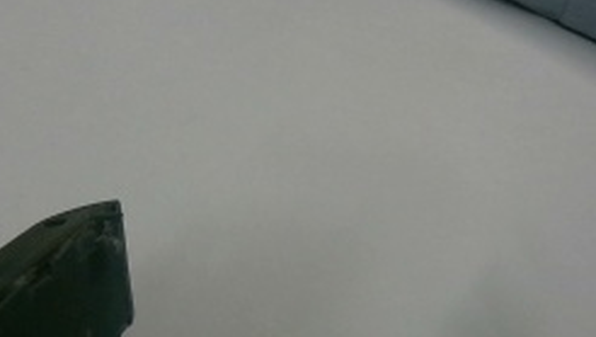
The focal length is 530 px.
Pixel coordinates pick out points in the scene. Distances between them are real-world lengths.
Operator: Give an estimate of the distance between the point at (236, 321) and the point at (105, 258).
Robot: roughly 5.8 cm
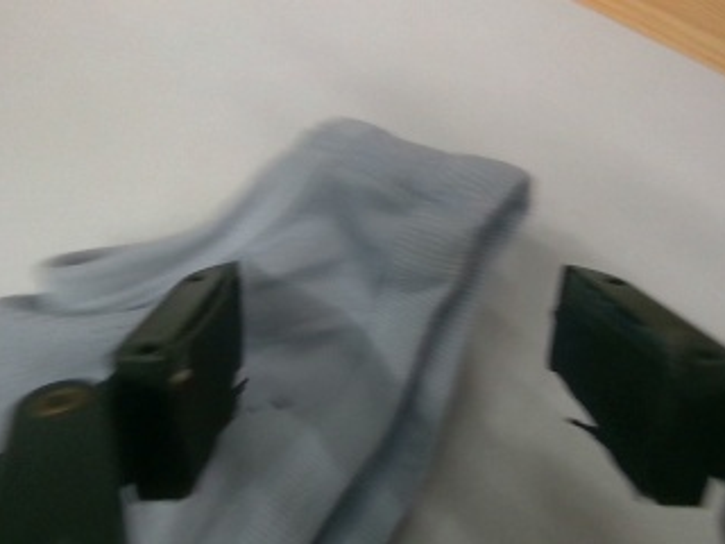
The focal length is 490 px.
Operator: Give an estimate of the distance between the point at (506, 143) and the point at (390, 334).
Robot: roughly 8.4 cm
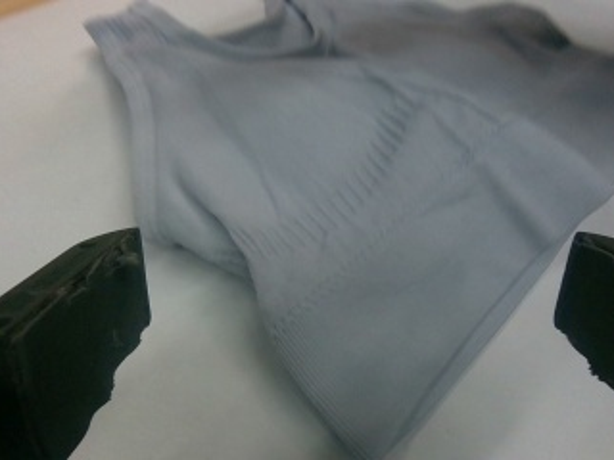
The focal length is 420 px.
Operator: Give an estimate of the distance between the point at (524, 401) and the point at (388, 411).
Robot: roughly 5.2 cm
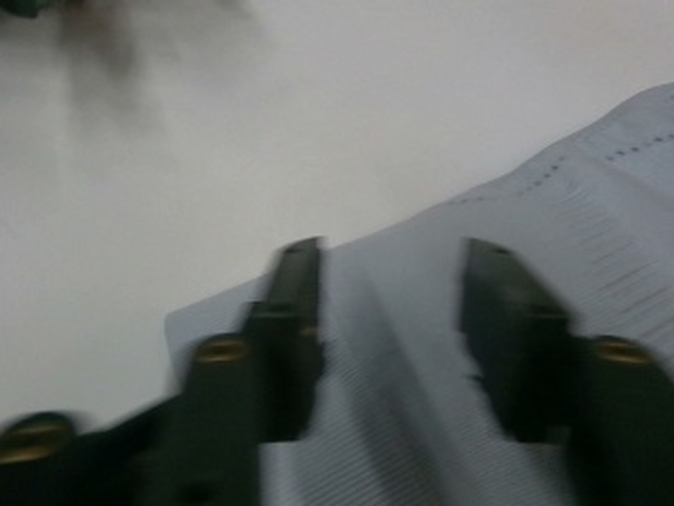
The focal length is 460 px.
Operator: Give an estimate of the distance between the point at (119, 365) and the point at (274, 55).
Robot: roughly 19.7 cm
